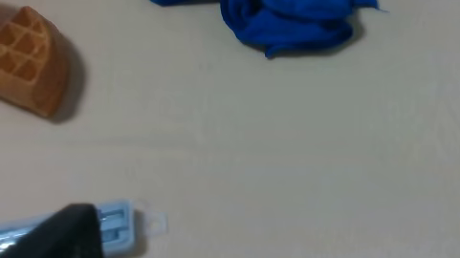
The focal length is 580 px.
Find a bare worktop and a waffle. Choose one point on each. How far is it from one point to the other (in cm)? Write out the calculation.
Bare worktop: at (430, 147), depth ≈ 44.8 cm
Waffle: at (32, 61), depth ≈ 45.8 cm
Offset across the image ≈ 31.6 cm
Depth offset = 45.8 − 44.8 = 1.0 cm
Distance = √(offset across the image² + depth offset²) = √(31.6² + 1.0²) = 31.6 cm
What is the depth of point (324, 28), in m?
0.498
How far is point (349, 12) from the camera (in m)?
0.508
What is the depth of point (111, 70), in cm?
49.9
